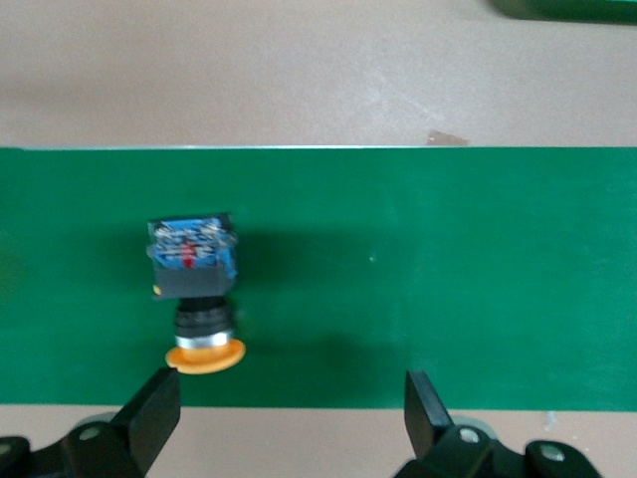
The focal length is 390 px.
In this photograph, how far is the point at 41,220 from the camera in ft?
0.674

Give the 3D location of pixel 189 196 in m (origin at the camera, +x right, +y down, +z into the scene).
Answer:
(-0.069, -0.023, 0.203)

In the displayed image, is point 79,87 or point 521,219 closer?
point 521,219

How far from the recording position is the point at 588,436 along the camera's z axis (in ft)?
0.984

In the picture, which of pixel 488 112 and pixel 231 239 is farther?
pixel 488 112

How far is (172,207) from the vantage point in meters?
0.204

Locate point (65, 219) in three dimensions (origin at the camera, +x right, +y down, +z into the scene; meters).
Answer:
(-0.138, -0.011, 0.205)

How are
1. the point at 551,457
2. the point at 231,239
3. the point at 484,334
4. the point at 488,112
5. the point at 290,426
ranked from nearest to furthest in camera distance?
the point at 551,457, the point at 231,239, the point at 484,334, the point at 488,112, the point at 290,426

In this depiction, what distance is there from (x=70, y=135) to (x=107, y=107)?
35 millimetres

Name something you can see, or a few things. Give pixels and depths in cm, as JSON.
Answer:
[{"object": "yellow button", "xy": [194, 289], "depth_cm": 18.6}]

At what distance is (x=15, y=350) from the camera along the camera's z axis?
218mm

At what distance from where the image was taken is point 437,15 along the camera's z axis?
250 mm

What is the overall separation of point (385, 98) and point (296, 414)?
24.4 cm

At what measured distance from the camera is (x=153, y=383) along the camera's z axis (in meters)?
0.134

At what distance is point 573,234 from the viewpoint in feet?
0.664

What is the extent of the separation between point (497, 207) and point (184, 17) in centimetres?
23.1

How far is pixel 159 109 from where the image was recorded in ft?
0.864

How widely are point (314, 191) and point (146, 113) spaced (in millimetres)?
146
